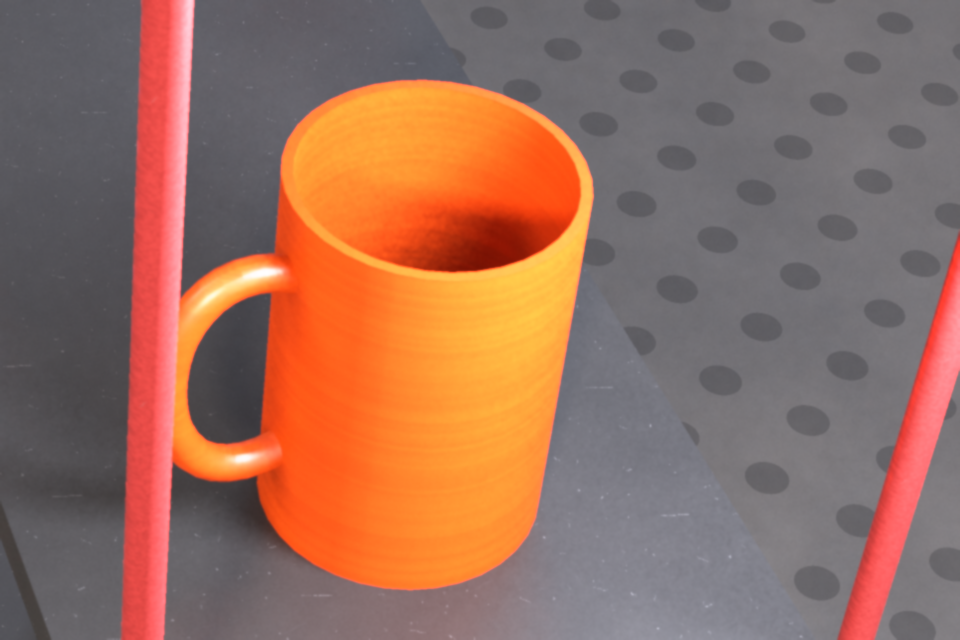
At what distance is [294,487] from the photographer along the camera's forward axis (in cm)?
73.2

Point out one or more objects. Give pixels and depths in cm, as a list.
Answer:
- mug [399, 354]: 68.2 cm

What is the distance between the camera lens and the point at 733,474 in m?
1.20

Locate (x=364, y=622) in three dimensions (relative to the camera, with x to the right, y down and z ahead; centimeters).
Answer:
(-3.1, 8.1, 72.9)

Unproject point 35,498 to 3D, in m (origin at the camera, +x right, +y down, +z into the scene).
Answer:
(-0.122, 0.049, 0.750)

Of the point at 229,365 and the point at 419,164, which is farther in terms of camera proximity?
the point at 229,365

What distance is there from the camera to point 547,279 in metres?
0.68

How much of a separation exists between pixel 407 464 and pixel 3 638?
0.41 meters

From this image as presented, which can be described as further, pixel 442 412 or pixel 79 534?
pixel 79 534

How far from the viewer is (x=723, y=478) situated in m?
1.20

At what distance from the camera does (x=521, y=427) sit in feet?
2.35

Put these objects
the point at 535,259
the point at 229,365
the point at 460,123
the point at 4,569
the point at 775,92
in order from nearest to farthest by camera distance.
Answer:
1. the point at 535,259
2. the point at 460,123
3. the point at 229,365
4. the point at 4,569
5. the point at 775,92

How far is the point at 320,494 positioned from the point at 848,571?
0.49 meters

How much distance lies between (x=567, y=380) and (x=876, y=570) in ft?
0.47

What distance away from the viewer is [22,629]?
1.07 m

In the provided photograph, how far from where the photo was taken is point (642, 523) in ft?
2.52

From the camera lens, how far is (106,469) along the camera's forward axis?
0.76 m

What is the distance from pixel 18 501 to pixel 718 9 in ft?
2.58
